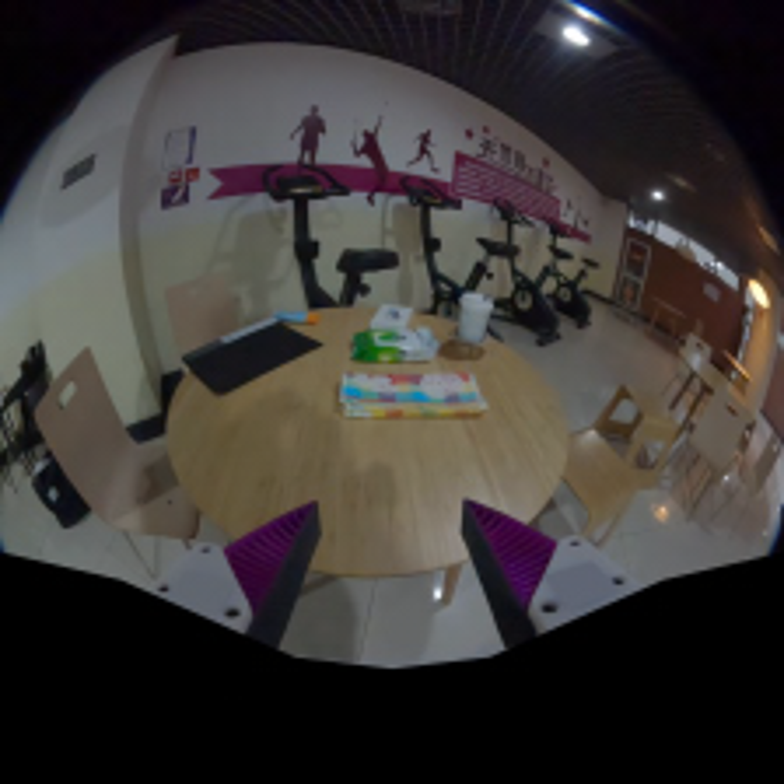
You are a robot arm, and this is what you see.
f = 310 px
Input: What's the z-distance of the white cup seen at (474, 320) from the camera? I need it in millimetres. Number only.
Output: 764
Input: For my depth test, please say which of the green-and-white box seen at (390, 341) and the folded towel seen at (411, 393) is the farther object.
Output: green-and-white box
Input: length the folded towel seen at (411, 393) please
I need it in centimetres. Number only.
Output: 28.5
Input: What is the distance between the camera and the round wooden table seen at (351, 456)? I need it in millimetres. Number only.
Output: 475
